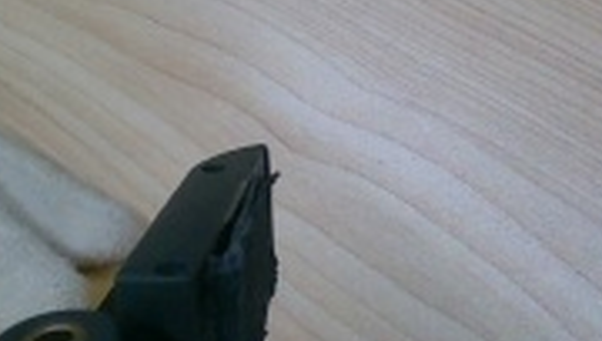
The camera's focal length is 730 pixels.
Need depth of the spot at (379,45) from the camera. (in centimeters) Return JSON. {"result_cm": 21.6}
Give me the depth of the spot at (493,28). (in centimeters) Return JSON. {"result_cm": 21.1}
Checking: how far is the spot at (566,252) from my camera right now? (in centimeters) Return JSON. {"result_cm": 17.3}
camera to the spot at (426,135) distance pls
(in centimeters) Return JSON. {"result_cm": 19.7}
